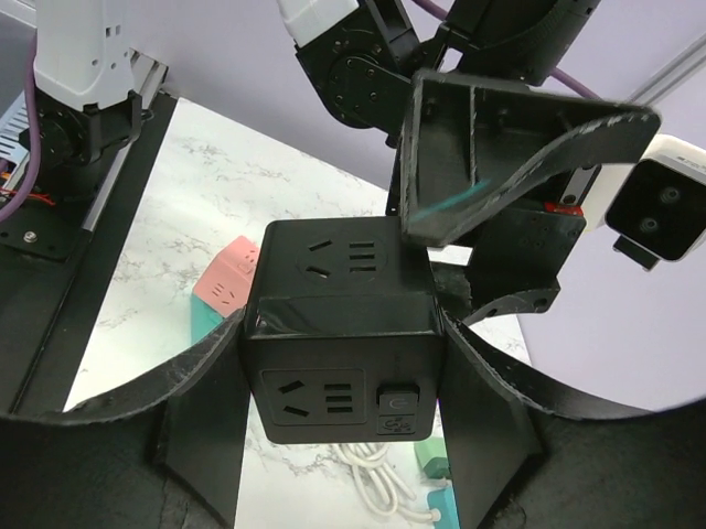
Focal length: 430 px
The estimated depth of the cube located at [343, 365] from the camera is 4.8in.
From the camera's viewpoint, the farther of pixel [284, 39] and pixel [156, 229] is pixel [284, 39].
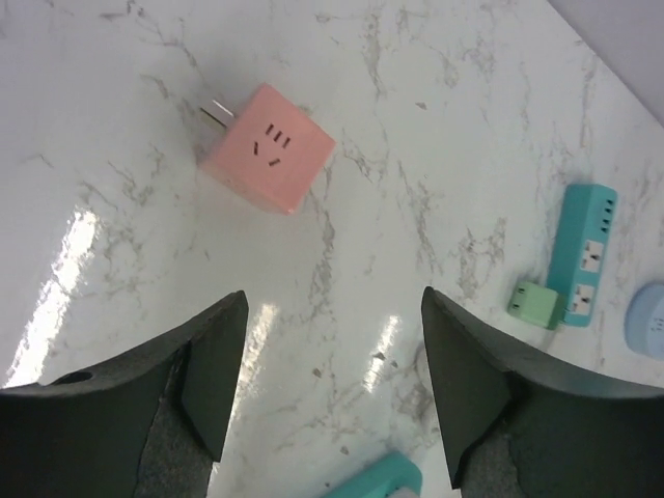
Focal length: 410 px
The estimated depth of the pink cube adapter located at [268, 148] from the camera is 9.6in.
From the camera's viewpoint, the farther of pixel [338, 287] and pixel [113, 354] is pixel [338, 287].
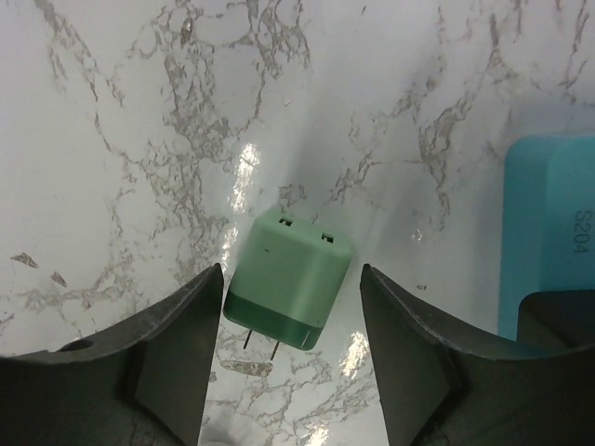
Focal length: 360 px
The estimated depth of the marble worktop located at [112, 139] from the camera is 6.4in.
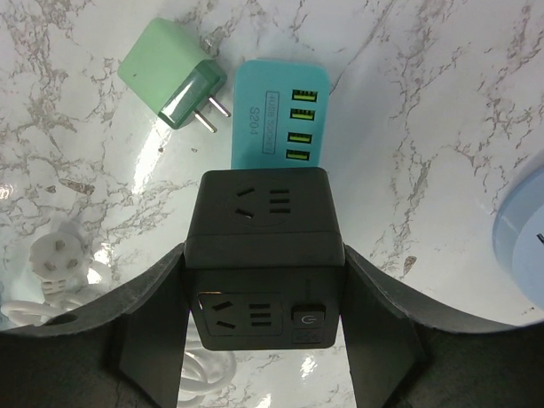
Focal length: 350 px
The estimated depth of the teal USB strip located at [280, 119] from the camera is 7.1in.
